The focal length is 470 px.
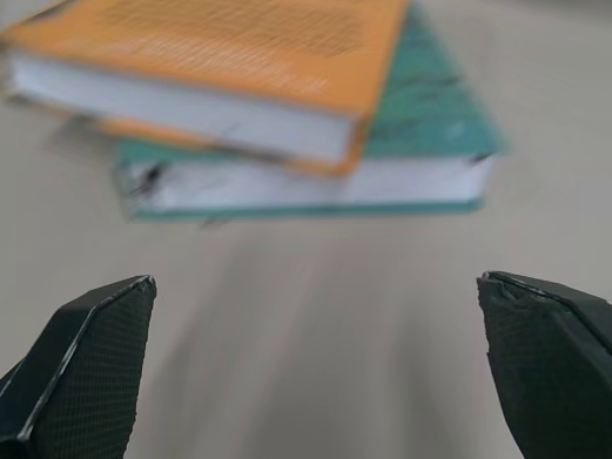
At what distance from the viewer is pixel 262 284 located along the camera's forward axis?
17.3 cm

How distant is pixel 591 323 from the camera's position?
0.071 meters

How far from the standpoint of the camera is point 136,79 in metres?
0.185

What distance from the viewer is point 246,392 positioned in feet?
0.462

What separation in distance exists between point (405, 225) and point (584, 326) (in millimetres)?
128

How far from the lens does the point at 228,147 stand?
19.2 cm

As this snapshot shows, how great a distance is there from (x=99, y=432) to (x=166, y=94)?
0.488 ft

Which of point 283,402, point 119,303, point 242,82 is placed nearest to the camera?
point 119,303

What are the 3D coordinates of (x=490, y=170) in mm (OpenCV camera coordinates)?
(87, -27, 225)

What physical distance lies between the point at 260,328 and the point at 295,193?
7.1cm

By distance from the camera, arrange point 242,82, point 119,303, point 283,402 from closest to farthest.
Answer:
1. point 119,303
2. point 283,402
3. point 242,82

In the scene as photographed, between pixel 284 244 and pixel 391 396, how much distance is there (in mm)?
74

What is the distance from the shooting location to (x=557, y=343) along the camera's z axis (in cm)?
7.3

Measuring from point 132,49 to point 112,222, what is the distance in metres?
0.073

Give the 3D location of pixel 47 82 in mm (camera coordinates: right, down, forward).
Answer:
(-113, -65, 197)

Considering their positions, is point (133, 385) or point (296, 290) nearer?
point (133, 385)

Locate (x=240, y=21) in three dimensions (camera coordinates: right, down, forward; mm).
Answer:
(-30, -94, 210)

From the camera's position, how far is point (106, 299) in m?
0.077

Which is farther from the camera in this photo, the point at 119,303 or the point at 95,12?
the point at 95,12

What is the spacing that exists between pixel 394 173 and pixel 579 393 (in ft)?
0.471

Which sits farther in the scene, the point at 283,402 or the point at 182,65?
the point at 182,65

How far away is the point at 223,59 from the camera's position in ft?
0.611

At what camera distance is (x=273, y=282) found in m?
0.174
